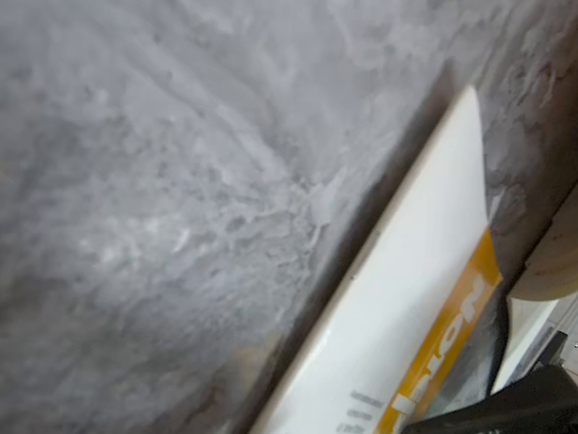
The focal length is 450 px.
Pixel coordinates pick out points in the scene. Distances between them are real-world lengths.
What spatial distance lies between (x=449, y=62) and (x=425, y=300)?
0.075m

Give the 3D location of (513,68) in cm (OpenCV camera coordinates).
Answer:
(7.1, -4.4, 14.7)

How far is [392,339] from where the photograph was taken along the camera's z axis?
0.145 metres

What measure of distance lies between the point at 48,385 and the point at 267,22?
0.059 m

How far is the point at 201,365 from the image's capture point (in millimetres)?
84

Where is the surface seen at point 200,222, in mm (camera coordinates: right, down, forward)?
(-15, 1, 72)

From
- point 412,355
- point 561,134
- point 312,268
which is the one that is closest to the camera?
point 312,268

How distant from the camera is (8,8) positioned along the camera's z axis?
0.043 m

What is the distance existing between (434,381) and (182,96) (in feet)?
0.607

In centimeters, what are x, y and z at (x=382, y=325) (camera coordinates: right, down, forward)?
(2.7, 3.0, 13.5)

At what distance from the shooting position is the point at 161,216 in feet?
0.215

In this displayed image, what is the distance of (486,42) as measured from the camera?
126mm

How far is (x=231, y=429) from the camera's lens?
0.099 metres

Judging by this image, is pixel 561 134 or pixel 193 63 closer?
pixel 193 63

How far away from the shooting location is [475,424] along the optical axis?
191mm

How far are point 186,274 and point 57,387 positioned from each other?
0.079 feet

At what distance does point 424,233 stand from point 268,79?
0.078 meters

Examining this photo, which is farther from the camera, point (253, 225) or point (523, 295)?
point (523, 295)

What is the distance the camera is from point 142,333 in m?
0.071

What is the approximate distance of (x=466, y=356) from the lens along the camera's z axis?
236 mm

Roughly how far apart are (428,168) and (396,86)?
2.6 cm

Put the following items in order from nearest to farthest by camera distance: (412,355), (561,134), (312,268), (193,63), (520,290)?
(193,63), (312,268), (412,355), (561,134), (520,290)

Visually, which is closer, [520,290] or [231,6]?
[231,6]
